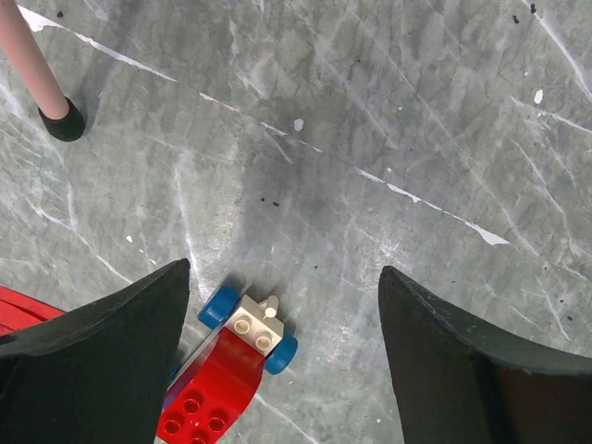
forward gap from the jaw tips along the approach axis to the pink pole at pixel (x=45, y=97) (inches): 3.4
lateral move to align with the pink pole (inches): 4.6 to the left
